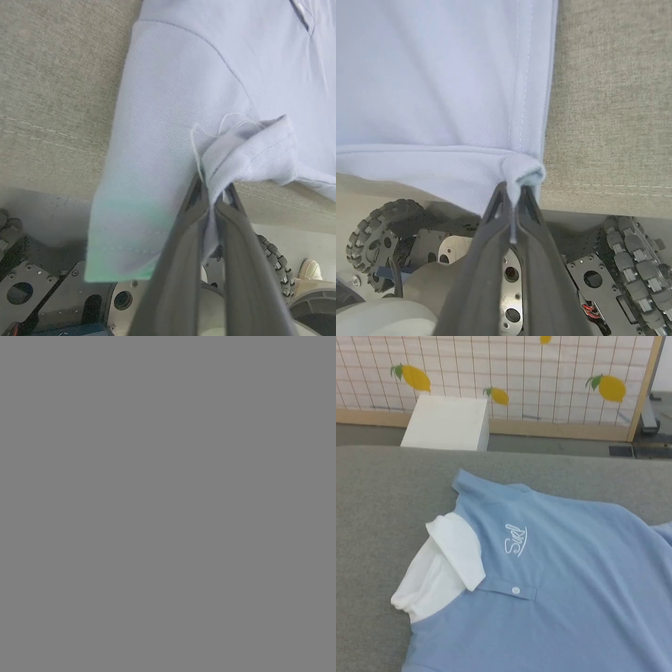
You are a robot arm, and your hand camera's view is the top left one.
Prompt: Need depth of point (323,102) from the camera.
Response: around 24.1 cm

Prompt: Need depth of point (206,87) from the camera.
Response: around 13.4 cm

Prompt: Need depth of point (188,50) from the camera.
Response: around 13.0 cm

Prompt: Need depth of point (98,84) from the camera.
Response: around 14.4 cm

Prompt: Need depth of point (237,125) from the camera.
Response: around 14.9 cm

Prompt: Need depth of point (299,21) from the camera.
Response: around 20.7 cm

